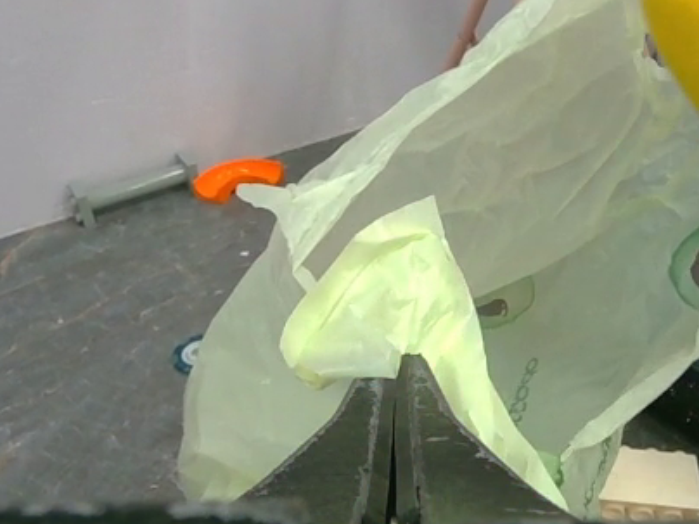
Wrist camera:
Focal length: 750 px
Order the surface at column 123, row 249 and the cream brick at column 647, row 485 by distance to the camera: which is closest? cream brick at column 647, row 485
Compare the depth of the surface at column 300, row 7 and the surface at column 419, row 256. Which is farther? surface at column 300, row 7
distance camera the surface at column 336, row 505
I need it in inches. No need to be exact. Leave out the unit. 3
For this image, determine the depth of the surface at column 180, row 140. I need it in inches. No need to be exact. Leave out the unit. 30
distance from camera to the surface at column 573, row 351 (inches)? No need to be exact. Leave out the unit. 10
